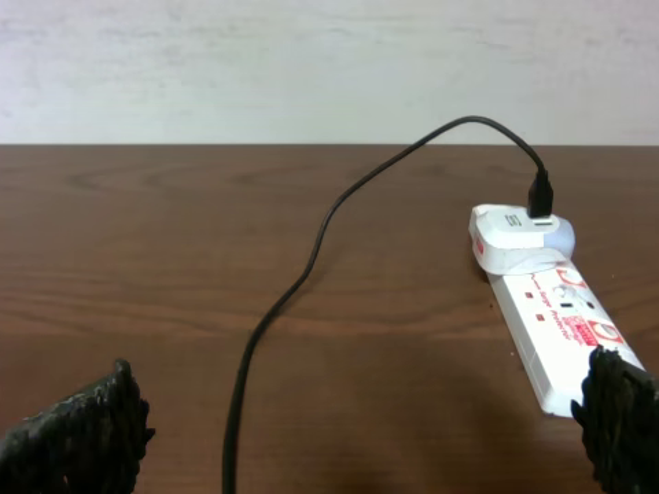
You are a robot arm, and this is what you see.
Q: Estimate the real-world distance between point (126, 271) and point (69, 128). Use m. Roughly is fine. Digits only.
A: 0.33
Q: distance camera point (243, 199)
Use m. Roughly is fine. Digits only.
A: 0.49
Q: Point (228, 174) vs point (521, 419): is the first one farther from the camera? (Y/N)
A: Y
